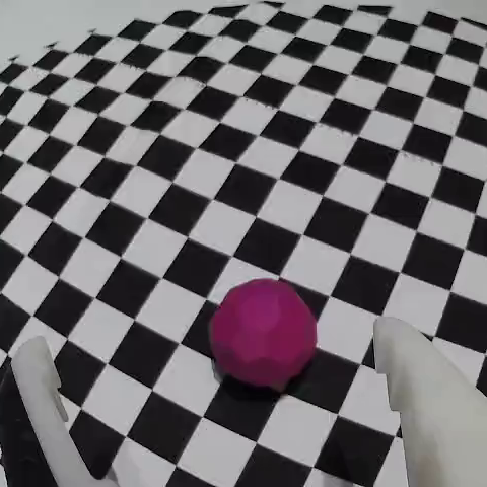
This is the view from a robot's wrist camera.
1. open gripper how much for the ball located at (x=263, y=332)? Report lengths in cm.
About 3 cm
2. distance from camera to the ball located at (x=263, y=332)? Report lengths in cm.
About 16 cm
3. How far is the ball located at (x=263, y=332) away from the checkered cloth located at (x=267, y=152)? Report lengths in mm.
About 101 mm
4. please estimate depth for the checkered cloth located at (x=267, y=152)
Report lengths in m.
About 0.24 m
